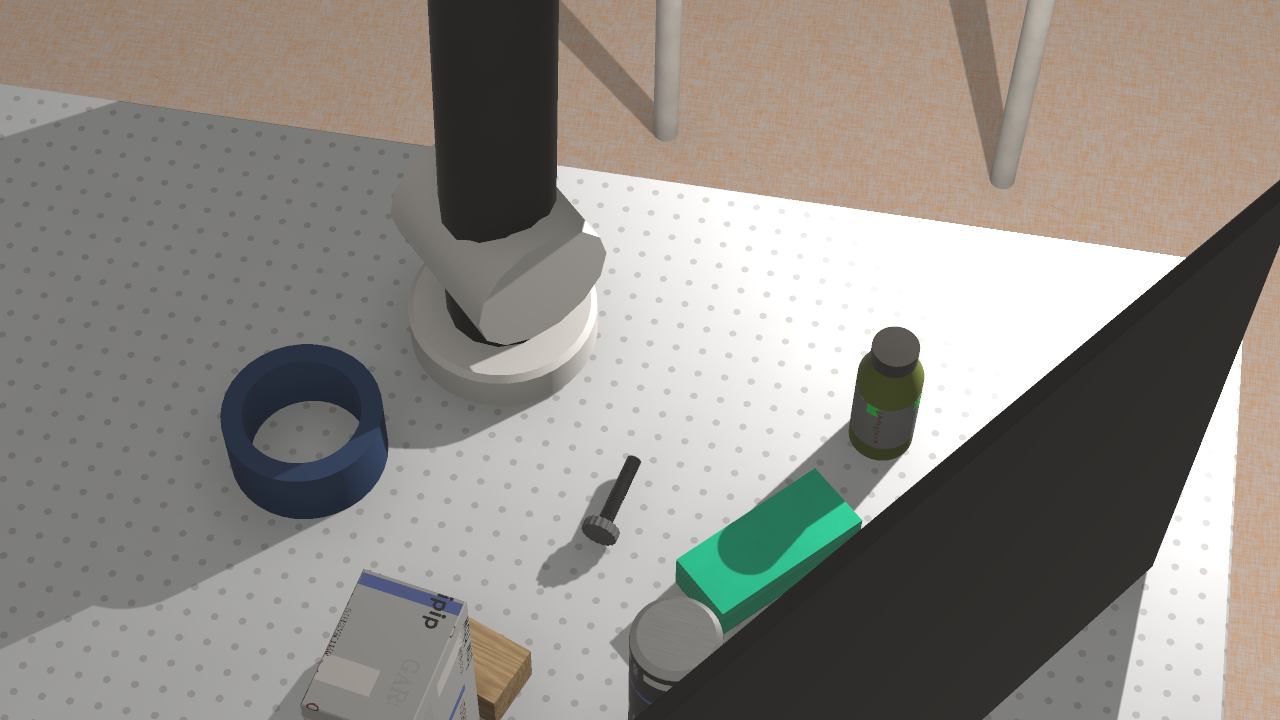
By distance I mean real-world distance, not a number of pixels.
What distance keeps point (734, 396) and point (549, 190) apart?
21.6 centimetres

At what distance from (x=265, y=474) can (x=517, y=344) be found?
7.39 inches

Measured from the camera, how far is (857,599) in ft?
3.286

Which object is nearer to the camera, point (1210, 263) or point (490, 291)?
point (1210, 263)

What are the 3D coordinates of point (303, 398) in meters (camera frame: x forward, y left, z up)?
(1.595, 0.222, -0.025)

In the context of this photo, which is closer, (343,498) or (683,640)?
(683,640)

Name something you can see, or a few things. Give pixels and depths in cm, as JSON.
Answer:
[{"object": "bolt", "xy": [604, 522], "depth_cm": 152.4}]

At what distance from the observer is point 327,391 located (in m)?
1.586

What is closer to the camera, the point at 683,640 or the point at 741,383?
the point at 683,640

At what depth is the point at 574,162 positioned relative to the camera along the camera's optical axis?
8.878 ft

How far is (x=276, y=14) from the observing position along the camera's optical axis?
2.820 meters

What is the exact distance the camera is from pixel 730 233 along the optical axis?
167.6cm

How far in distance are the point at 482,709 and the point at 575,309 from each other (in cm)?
28.3

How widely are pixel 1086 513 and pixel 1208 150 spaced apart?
5.345 ft

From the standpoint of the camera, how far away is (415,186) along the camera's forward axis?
4.981 ft

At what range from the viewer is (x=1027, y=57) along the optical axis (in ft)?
8.213

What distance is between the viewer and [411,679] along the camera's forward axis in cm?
129.3

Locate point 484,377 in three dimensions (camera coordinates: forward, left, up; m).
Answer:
(1.571, 0.101, -0.011)
